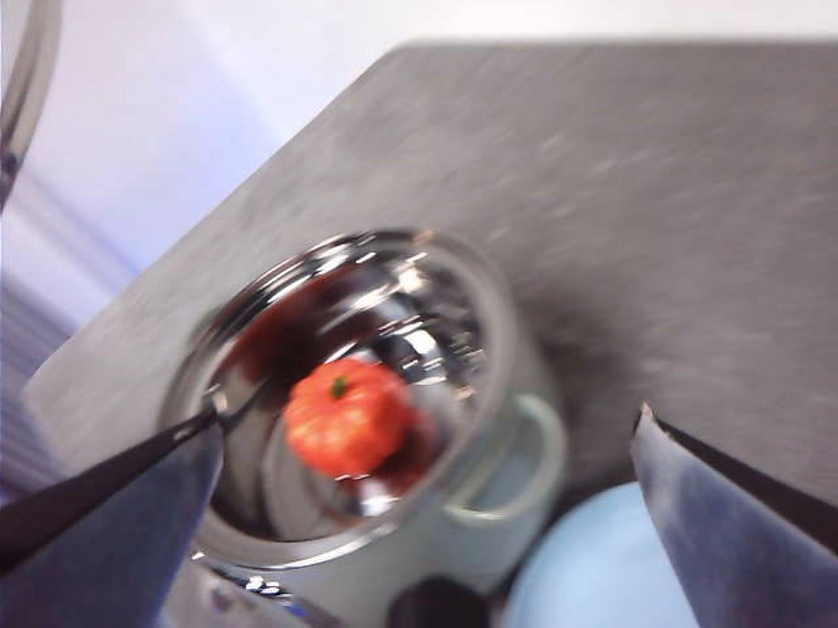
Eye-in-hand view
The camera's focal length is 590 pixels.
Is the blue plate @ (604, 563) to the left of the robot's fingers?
no
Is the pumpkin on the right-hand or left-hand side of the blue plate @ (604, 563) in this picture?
left
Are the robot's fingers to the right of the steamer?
yes
